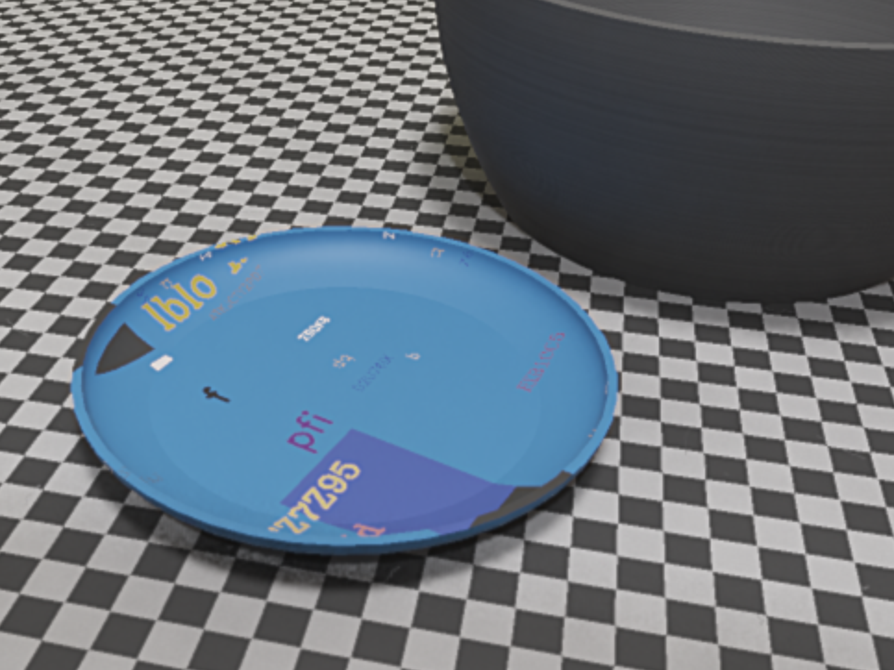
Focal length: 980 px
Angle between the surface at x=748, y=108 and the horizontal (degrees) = 81
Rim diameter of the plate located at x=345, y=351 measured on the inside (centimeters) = 15.5
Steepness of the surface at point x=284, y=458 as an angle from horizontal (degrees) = 0
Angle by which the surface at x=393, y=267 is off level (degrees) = 27
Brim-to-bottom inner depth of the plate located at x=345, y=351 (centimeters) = 1.3
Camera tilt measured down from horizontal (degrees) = 33
